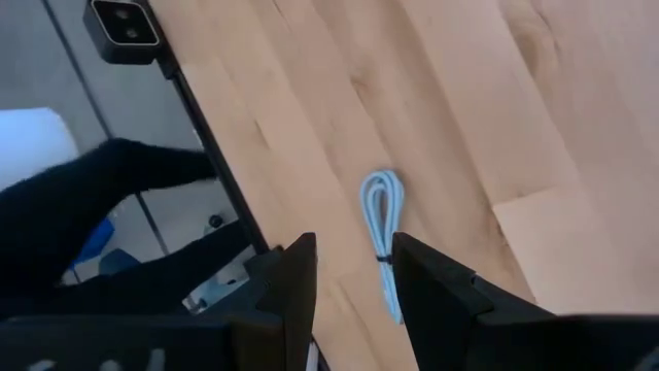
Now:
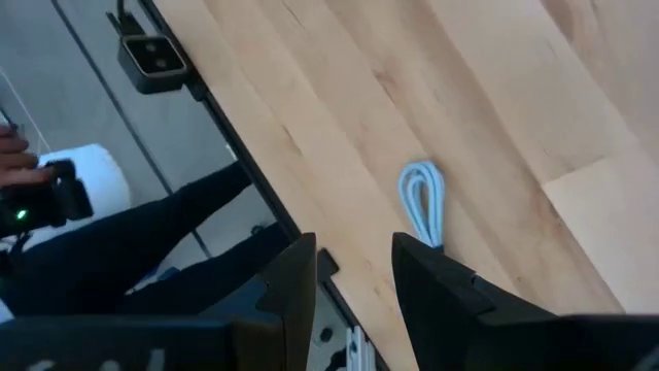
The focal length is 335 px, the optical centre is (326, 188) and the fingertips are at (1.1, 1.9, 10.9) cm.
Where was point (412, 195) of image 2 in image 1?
[372, 202]
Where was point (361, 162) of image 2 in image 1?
[327, 163]
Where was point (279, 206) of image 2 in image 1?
[241, 201]
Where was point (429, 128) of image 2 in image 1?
[396, 138]
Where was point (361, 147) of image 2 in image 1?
[329, 148]
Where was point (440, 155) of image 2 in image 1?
[403, 165]
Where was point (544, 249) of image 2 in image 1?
[487, 267]
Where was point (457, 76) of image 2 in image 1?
[428, 91]
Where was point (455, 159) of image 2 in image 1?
[417, 171]
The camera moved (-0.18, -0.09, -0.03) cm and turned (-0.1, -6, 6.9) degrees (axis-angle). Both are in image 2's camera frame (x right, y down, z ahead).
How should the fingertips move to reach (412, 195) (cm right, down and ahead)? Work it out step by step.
Same point in image 1: (372, 202)
Lens distortion: small
With the camera's turn undone = (372, 202) rotated by (0.1, 6, -6.9) degrees = (410, 194)
Shift in x = 410 - 412 = -2 px, too small to triangulate
Depth by eye ≈ 23.0 cm
Right of the camera = (x - centre x) * depth / focal length = (412 - 326) * 23.0 / 335 = 5.9 cm
Down from the camera = (y - centre y) * depth / focal length = (195 - 188) * 23.0 / 335 = 0.5 cm
Offset = (right, down, depth) - fingertips = (5.9, 0.5, 23.0) - (1.1, 1.9, 10.9) = (4.8, -1.4, 12.1) cm
Between the fingers? no
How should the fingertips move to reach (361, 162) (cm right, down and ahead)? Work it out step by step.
Same point in image 1: (327, 163)
Lens distortion: small
With the camera's turn undone = (327, 163) rotated by (0.1, 6, -6.9) degrees = (359, 160)
Shift in x = 359 - 361 = -2 px, too small to triangulate
Depth by eye ≈ 25.6 cm
Right of the camera = (x - centre x) * depth / focal length = (361 - 326) * 25.6 / 335 = 2.7 cm
Down from the camera = (y - centre y) * depth / focal length = (162 - 188) * 25.6 / 335 = -2.0 cm
Offset = (right, down, depth) - fingertips = (2.7, -2.0, 25.6) - (1.1, 1.9, 10.9) = (1.6, -3.9, 14.7) cm
Between the fingers? no
